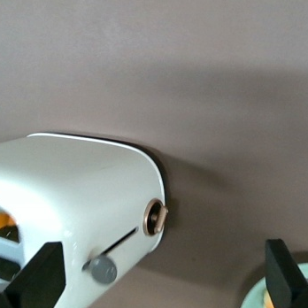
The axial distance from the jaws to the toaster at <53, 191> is 0.12 meters.
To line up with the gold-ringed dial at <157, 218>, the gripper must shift left.
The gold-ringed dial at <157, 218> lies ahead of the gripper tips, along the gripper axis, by 0.20 meters.
